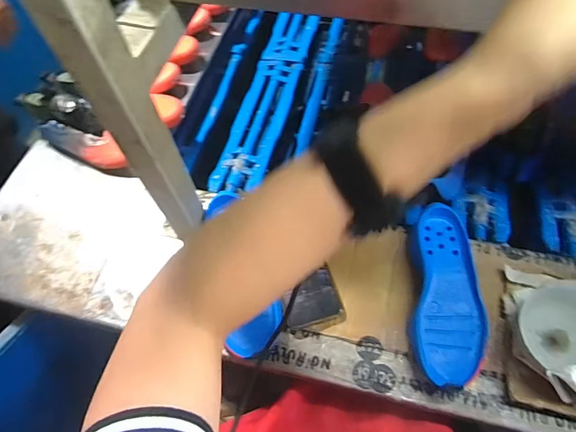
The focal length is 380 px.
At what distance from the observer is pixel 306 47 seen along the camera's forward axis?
868 mm

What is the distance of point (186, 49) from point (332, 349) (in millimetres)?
606

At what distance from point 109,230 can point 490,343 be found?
0.609 meters

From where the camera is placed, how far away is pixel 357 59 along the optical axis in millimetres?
846

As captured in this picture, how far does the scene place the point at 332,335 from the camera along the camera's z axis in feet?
1.643

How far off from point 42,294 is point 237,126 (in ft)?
1.450

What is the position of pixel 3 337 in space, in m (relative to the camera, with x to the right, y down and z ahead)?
(-0.433, 0.185, 0.595)

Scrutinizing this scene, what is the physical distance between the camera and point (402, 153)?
7.76 inches

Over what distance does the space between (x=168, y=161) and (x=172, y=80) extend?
352 millimetres

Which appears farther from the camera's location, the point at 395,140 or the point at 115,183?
the point at 115,183

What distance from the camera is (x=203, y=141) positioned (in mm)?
754

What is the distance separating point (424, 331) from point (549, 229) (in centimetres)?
29.7

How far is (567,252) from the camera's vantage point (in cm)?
58.2

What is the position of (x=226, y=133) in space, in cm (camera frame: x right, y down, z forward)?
(-12.1, -16.5, 76.9)

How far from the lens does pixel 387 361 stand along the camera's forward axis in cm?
48.4

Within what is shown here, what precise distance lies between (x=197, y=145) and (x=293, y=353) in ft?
1.448

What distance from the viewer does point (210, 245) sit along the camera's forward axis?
0.210 m

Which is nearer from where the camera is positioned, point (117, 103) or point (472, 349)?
point (117, 103)

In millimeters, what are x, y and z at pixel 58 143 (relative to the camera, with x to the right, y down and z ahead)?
(-387, -123, 657)

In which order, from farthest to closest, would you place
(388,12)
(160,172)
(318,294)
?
(318,294)
(160,172)
(388,12)

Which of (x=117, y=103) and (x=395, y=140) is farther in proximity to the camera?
(x=117, y=103)

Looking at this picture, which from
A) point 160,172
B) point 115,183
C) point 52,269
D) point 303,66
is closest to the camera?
point 160,172

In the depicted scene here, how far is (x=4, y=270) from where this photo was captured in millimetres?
579
